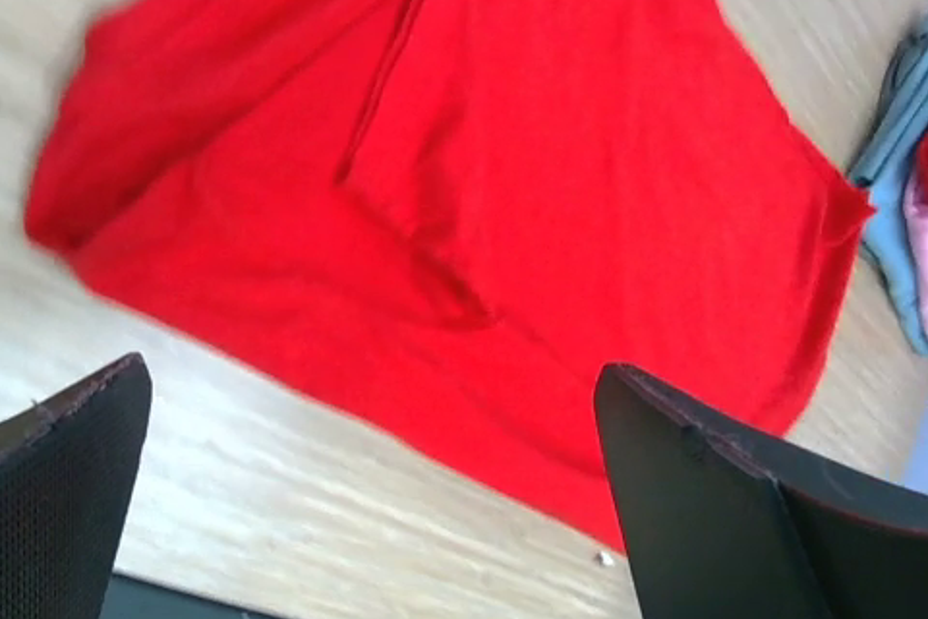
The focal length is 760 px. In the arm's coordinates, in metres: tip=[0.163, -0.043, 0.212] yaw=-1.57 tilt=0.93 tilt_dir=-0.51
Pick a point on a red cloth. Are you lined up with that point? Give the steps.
Red cloth: pixel (435, 146)
Spot straight below the gripper: (117, 287)
Offset right in the image ≈ 0.165 m
Offset up in the image ≈ 0.066 m
Image right, in the arm's axes = (cos(yaw), sin(yaw)) = (cos(-1.57), sin(-1.57)) = (0.001, -1.000)
Image up, in the arm's axes = (-sin(yaw), cos(yaw)) = (1.000, 0.001)
Move = offset right × image right + offset up × image up = 0.165 × (0.001, -1.000) + 0.066 × (1.000, 0.001) = (0.066, -0.165) m
Goal = tip + move = (0.163, -0.043) + (0.066, -0.165) = (0.229, -0.208) m
Length of the move = √(0.066² + (-0.165)²) = 0.178 m
Lined up (within 0.02 m)? 0.178 ≥ 0.02, so no
